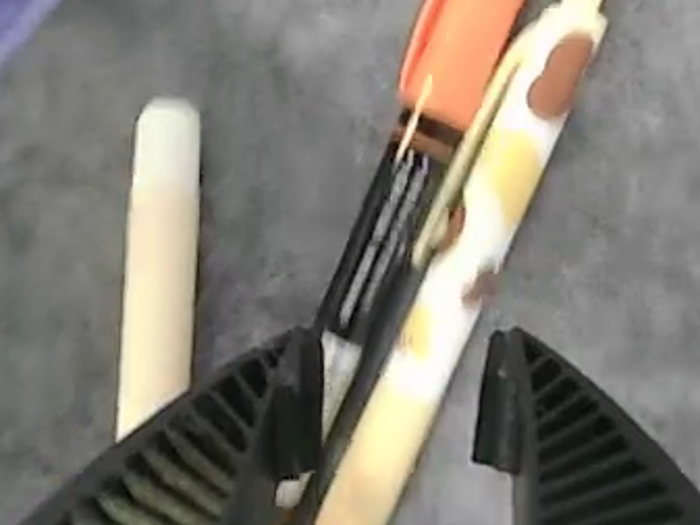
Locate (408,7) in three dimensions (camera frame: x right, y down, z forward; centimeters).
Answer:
(1.1, -4.9, 17.7)

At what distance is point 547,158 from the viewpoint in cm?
16.9

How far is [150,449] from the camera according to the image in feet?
0.353

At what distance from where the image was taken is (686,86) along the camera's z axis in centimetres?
16.3

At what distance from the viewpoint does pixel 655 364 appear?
163 millimetres

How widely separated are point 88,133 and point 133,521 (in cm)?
11.4

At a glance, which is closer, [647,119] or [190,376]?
[647,119]

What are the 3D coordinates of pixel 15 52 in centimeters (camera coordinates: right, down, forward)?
(-6.9, -4.4, 19.8)

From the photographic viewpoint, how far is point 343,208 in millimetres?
178

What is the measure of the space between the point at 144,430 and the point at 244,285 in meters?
0.074

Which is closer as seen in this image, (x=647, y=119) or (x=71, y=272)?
(x=647, y=119)

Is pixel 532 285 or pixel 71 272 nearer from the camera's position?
pixel 532 285

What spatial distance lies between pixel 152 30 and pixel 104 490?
0.115 metres

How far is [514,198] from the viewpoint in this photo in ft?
0.526

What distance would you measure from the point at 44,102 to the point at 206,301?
0.054 m

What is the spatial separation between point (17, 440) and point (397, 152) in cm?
9.6

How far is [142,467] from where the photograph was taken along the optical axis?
10.5 cm

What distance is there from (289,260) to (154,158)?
0.107 feet

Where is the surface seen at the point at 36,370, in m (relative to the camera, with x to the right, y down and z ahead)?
(-0.062, 0.021, 0.193)

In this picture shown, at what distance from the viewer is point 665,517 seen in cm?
9.7

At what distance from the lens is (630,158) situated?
16.5cm
